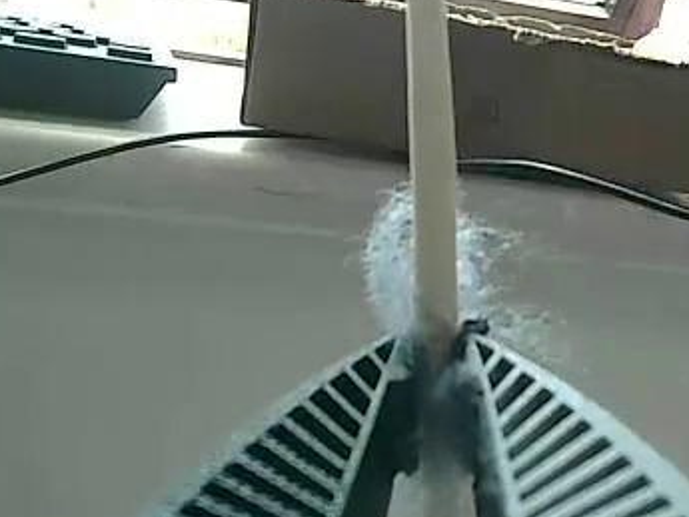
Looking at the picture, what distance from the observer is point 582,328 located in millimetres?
365

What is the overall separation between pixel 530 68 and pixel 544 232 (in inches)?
2.40

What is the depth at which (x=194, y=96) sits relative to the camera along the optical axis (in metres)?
0.33

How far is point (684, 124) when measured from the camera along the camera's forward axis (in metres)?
0.31

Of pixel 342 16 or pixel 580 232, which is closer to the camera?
pixel 342 16

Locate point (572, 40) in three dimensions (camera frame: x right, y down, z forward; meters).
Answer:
(0.077, -0.074, 0.299)

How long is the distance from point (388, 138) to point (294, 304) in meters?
0.07

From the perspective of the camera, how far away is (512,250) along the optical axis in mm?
331

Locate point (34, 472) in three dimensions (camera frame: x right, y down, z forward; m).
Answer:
(-0.115, 0.079, 0.361)

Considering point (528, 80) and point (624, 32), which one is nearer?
point (528, 80)

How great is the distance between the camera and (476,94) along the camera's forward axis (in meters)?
0.31

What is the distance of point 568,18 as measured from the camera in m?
0.71

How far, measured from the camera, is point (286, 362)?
355 mm

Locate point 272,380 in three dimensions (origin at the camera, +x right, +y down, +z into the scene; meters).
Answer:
(-0.027, 0.047, 0.358)

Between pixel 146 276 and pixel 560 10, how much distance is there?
48.4 cm

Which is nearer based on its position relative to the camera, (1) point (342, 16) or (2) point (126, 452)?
(1) point (342, 16)

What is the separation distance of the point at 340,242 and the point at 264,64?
2.70 inches

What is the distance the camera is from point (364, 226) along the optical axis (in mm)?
318

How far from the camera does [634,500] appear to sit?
0.09m

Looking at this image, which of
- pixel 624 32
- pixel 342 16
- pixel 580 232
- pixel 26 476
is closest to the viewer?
pixel 342 16

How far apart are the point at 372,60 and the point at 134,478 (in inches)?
7.36

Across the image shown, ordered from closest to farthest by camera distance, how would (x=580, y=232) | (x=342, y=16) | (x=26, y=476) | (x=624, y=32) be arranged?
(x=342, y=16) → (x=580, y=232) → (x=26, y=476) → (x=624, y=32)

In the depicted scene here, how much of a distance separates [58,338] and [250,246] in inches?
2.99
